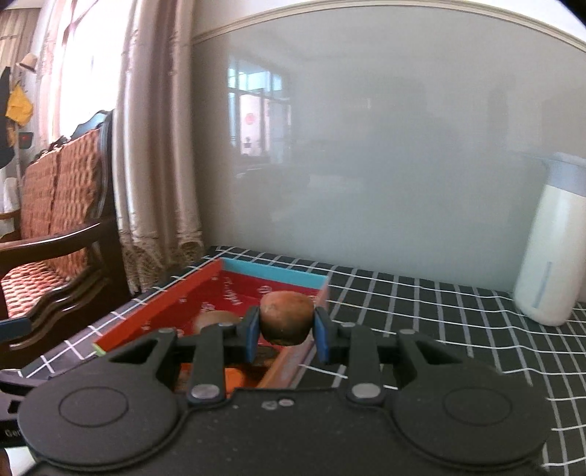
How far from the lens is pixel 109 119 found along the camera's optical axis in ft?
1.84

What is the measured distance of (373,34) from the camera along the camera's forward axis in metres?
0.36

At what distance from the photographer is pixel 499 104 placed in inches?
12.05

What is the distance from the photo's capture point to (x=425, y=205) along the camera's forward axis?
423 mm

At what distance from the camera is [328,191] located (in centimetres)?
49.6

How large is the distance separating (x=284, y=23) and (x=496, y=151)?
47.3 centimetres

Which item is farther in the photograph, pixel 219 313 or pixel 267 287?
pixel 267 287

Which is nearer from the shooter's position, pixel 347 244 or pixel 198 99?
pixel 347 244

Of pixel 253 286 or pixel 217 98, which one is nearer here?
pixel 253 286

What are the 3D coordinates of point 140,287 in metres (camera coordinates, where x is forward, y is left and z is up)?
(0.603, 0.365, -0.095)

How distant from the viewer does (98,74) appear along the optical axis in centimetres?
85.4

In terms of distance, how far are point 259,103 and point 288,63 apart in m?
0.10

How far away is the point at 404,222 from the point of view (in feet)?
1.47

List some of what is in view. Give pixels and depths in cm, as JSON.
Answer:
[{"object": "box", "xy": [270, 272], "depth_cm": 36.8}, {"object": "counter", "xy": [421, 315], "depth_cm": 34.3}, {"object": "brown fruit", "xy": [286, 318], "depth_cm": 12.0}]

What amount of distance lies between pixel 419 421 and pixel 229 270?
1.205 feet

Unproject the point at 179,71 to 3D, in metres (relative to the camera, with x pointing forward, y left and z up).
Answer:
(0.473, 0.237, 0.390)

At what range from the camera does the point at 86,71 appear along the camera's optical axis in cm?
89.1

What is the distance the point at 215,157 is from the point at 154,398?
1.976ft
